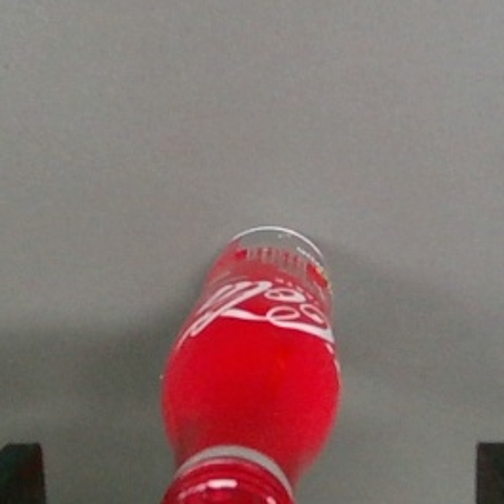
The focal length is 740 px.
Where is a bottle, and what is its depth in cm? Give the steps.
Pixel: (253, 371)
Edges: (162, 401), (320, 450)
Size in pixels = √((320 - 162)² + (450 - 401)²) = 165 px
Physical size ≈ 4.3 cm
Depth = focal length × physical size / size in pixels = 740 × 4.3 / 165 = 19.3 cm
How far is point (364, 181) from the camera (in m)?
0.311
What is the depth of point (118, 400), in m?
0.329
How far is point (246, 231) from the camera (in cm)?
31.5
